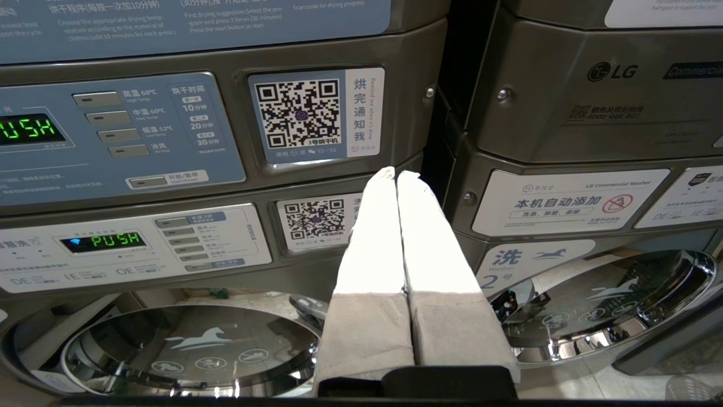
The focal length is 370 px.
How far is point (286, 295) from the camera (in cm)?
52.1
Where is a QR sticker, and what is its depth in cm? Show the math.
Location: (300, 105)
Endpoints: (261, 116), (340, 111)
Size in the image = √((340 - 261)² + (116 - 111)²) = 79 px
True size ≈ 6.1 cm
Depth = focal length × true size / size in the image = 370 × 6.1 / 79 = 28.6 cm
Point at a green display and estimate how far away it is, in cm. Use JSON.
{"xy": [26, 129], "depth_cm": 25.8}
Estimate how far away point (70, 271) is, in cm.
38.8
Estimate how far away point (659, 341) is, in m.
1.014
